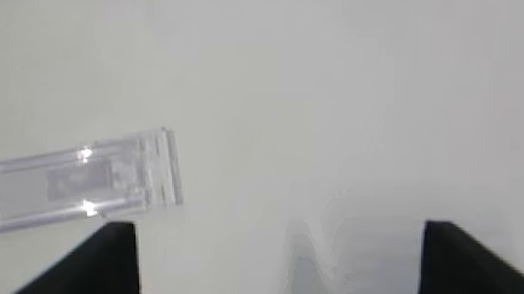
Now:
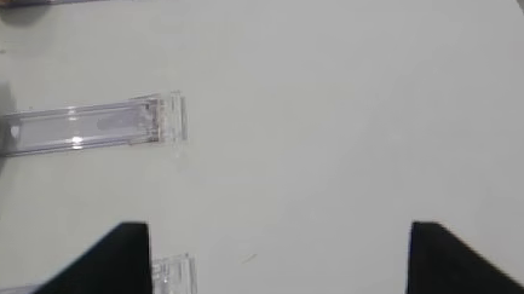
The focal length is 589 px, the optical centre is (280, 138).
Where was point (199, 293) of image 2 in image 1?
[180, 169]
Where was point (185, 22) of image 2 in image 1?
out of view
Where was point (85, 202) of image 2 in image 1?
[35, 63]
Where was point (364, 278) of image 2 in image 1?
[366, 148]
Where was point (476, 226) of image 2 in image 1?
[496, 83]
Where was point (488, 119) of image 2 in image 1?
out of view
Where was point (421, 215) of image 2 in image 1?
[434, 72]
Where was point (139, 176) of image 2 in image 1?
[97, 28]
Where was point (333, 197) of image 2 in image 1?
[332, 52]
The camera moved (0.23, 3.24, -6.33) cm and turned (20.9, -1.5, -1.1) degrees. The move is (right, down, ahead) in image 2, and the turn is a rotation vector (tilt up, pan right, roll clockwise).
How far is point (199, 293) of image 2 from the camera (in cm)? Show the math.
Match in image 1: (180, 169)
Lens distortion: small
Without the rotation = (180, 169) rotated by (-20.9, 1.5, 1.1) degrees = (185, 396)
Disparity in y = 396 - 293 = 103 px
Pixels from centre = 396 - 138 = 258 px
Depth = (focal length · move down - pixels from centre · move ahead) / disparity = (589 · 3.24 - 258 · (-6.33)) / 103 = (1908.36 - (-1633.14)) / 103 = 3541.5 / 103 = 34.4 cm
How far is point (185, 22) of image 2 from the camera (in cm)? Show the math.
Match in image 1: out of view, so can't triangulate
Depth by eye ≈ 46.4 cm
